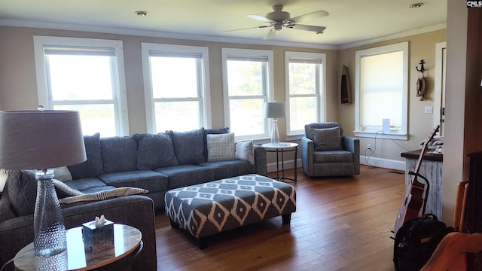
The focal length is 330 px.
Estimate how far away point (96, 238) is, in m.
1.60
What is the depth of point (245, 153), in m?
4.55
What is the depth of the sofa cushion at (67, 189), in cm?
214.4
